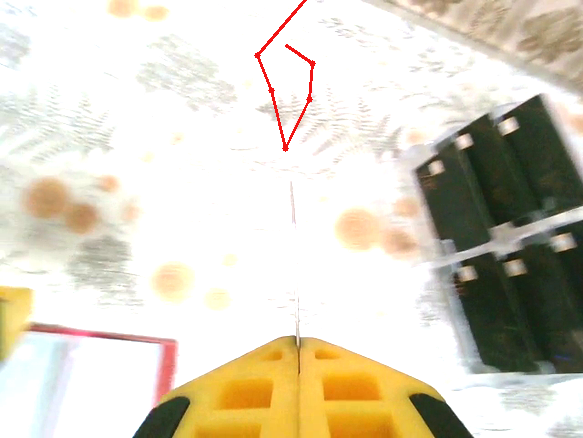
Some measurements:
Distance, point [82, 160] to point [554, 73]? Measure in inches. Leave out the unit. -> 20.9
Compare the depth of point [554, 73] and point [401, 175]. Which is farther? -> point [554, 73]
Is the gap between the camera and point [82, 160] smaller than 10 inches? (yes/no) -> No
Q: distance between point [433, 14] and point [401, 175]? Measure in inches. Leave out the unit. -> 9.2
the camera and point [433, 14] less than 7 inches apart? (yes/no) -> No
